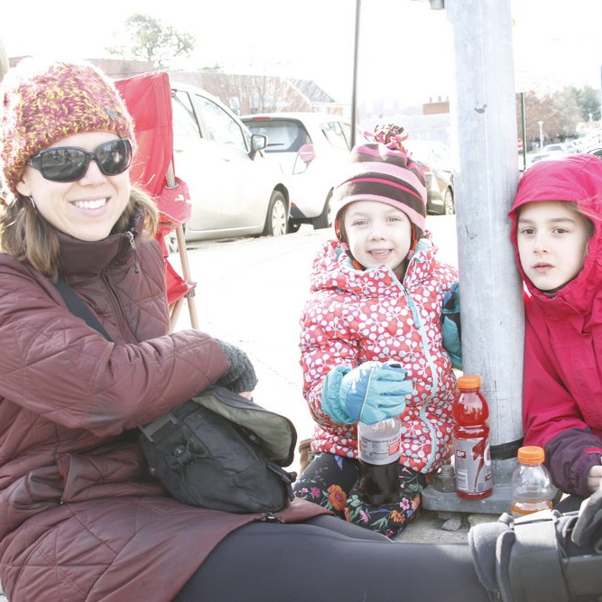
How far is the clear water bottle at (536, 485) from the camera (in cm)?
240.8
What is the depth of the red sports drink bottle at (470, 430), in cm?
247.7
